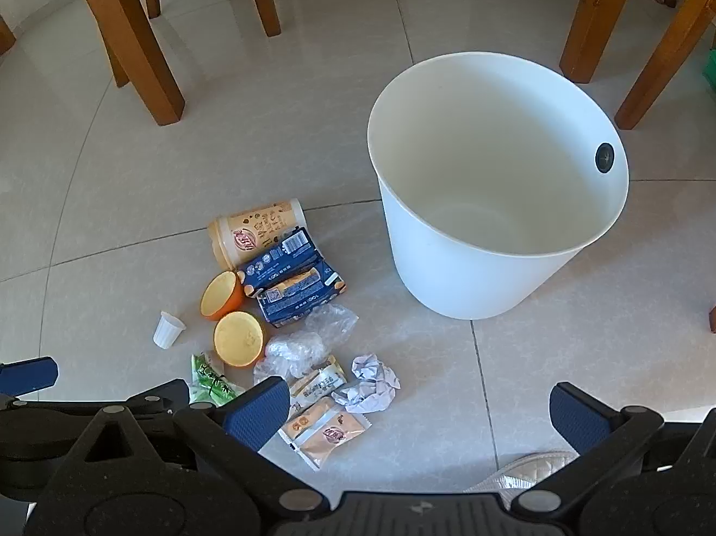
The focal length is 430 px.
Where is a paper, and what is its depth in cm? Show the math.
Position in the image: (375, 388)
Opposite edges: (352, 413), (383, 364)
Apparent span = √((383 − 352)² + (413 − 364)²) = 58 px
Real span ≈ 7.2 cm
Depth = focal length × real span ÷ apparent span = 430 × 7.2 ÷ 58 = 53.4 cm
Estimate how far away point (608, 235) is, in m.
0.613
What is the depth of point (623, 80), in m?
0.735
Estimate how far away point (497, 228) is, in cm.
59.0
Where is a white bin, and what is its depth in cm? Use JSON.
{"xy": [484, 146], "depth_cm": 49.7}
